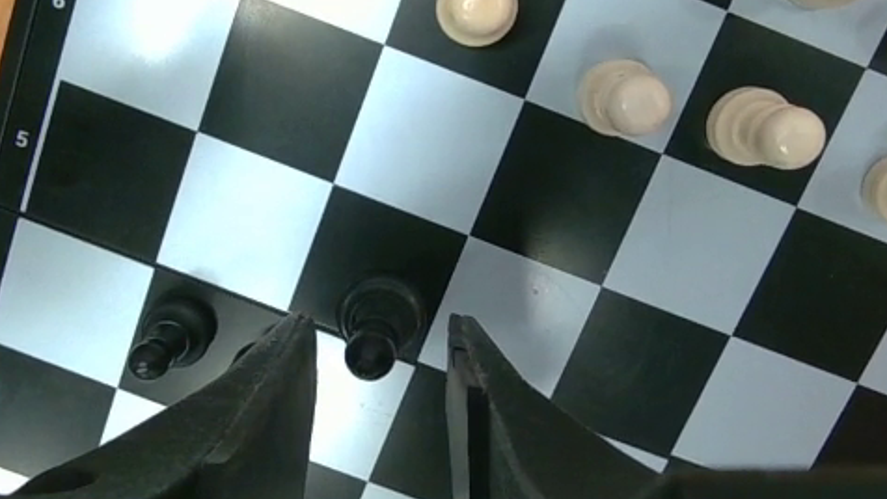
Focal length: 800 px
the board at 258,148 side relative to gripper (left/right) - Left
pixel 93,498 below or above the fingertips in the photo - Below
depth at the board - 173 millimeters
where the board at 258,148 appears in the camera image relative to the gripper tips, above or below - Above
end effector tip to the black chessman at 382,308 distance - 18 millimeters
